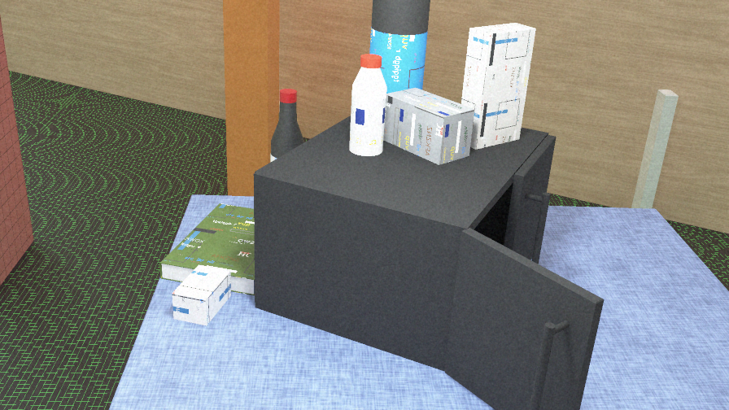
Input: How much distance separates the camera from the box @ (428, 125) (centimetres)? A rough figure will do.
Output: About 109 cm from the camera.
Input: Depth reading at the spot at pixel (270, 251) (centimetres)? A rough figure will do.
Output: About 107 cm from the camera.
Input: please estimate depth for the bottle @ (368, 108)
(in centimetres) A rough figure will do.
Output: I'd say 108 cm.
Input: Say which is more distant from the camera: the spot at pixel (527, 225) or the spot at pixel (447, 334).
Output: The spot at pixel (527, 225) is deeper.
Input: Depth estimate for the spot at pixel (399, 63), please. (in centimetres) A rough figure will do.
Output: Roughly 117 cm from the viewpoint.
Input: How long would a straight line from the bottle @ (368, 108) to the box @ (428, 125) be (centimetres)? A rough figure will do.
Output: About 9 cm apart.
